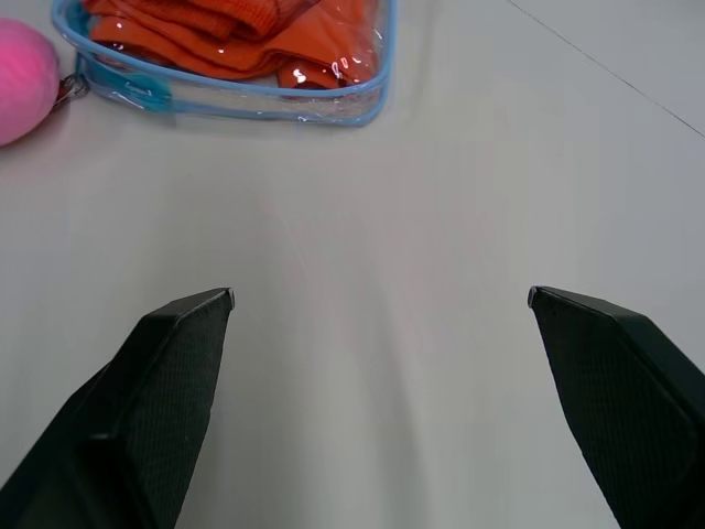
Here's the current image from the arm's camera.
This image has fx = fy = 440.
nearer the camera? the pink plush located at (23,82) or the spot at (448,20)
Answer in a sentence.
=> It looks like the pink plush located at (23,82) is nearer.
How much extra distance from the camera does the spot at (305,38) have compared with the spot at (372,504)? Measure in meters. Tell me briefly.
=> by 0.08 meters
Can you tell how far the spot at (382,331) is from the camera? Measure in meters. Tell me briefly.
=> Somewhere near 0.21 meters.
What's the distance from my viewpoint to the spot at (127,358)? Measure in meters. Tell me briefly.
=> Estimated at 0.06 meters.
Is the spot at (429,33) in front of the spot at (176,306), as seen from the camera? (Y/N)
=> N.
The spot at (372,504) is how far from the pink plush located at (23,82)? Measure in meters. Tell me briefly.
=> Roughly 0.24 meters in a straight line.
